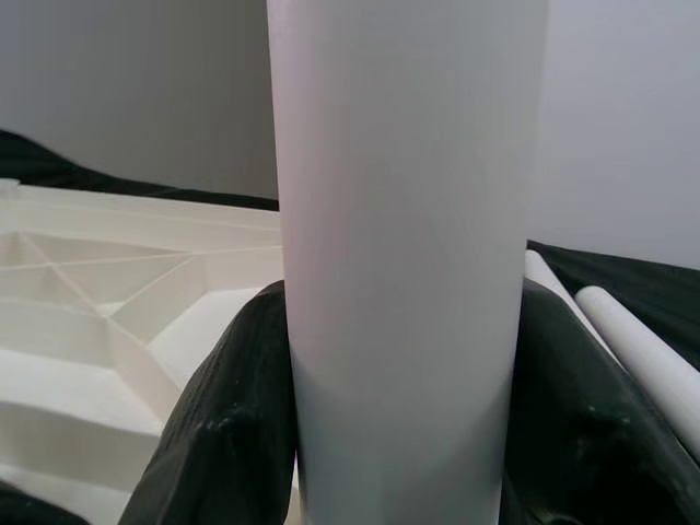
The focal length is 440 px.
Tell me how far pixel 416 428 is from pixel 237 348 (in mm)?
28

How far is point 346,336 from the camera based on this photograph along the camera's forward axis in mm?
61

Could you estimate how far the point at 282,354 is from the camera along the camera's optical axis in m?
0.067

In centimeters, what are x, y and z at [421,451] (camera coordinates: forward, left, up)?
(6.4, -1.0, -2.8)

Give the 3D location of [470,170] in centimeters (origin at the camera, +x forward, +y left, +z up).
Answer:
(5.6, -1.5, 1.1)

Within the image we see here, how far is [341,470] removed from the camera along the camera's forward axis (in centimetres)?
6.8

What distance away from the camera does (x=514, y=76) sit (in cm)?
5.6

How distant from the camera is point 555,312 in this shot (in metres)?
0.067

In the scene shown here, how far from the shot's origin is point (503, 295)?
6.2 centimetres

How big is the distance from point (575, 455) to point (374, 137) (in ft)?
0.156

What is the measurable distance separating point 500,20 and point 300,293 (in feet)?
0.144

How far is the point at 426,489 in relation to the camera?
0.217ft

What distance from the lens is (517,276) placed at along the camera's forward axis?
0.208 feet

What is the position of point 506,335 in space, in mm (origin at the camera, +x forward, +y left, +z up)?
(63, -22, -11)

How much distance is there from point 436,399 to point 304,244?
28 mm

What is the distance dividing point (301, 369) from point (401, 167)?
0.034m

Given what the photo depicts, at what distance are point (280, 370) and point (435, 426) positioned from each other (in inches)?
0.93

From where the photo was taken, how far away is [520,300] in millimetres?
66
